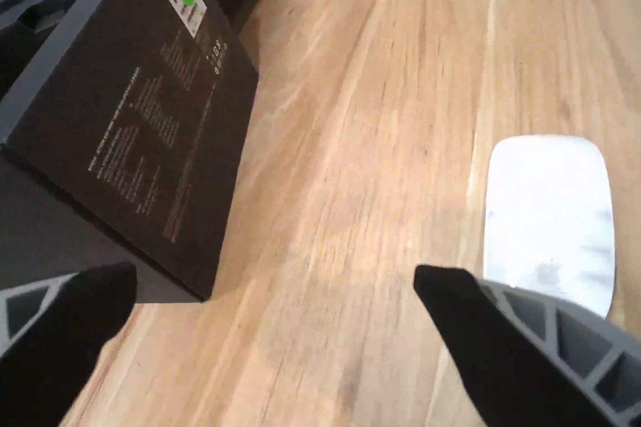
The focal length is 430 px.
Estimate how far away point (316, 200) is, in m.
0.274
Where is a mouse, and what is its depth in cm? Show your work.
Location: (549, 216)
Endpoints: (485, 221), (614, 228)
Span in pixels = √((614 − 485)² + (228 − 221)²) = 129 px
Real span ≈ 5.8 cm
Distance from the camera = focal length × real span / span in pixels = 430 × 5.8 / 129 = 19.3 cm
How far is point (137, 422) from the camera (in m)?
0.225
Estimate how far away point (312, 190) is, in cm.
28.0
